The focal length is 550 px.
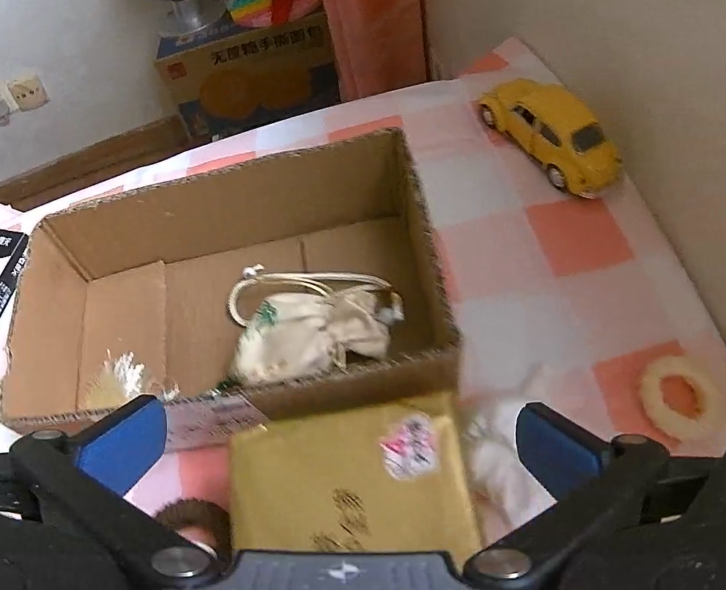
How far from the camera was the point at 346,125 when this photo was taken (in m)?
0.398

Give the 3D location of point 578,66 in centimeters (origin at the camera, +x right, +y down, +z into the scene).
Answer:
(16.2, -16.9, 35.9)

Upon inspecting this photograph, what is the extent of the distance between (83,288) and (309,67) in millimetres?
753

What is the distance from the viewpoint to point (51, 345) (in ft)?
0.923

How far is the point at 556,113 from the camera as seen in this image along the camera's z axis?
1.045 feet

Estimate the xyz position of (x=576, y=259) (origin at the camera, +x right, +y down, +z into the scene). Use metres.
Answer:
(0.125, -0.020, 0.303)

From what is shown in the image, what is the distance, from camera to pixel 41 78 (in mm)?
1049

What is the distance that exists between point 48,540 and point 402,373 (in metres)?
0.173

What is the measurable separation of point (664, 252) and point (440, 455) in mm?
202

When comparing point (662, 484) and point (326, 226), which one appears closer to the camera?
point (662, 484)

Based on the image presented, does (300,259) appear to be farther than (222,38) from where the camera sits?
No

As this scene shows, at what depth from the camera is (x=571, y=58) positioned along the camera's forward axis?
0.365 metres

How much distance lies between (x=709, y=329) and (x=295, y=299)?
231 millimetres

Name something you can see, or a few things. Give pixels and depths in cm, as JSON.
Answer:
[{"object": "gold packet", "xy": [355, 479], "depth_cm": 19.6}, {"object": "cream drawstring pouch", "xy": [319, 333], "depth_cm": 26.1}, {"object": "cardboard box", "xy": [55, 303], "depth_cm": 29.6}]

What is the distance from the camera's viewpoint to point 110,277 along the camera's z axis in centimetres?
34.0

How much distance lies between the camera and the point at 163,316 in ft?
1.047

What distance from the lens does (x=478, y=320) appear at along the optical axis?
294 millimetres

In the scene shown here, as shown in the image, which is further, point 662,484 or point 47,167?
point 47,167
